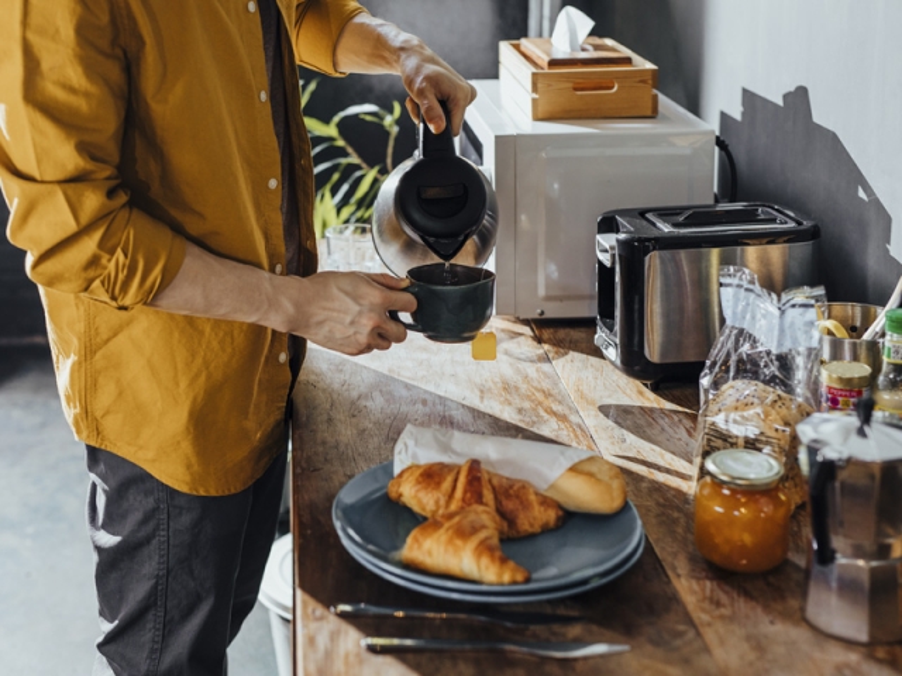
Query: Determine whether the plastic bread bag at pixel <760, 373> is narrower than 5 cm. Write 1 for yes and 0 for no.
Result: 0
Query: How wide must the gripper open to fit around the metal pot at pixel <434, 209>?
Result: 13 cm.
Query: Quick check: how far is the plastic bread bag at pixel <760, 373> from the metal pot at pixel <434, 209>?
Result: 39 cm.
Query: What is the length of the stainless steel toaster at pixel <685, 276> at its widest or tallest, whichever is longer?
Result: 27 cm.
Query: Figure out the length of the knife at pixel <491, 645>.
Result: 22 cm.
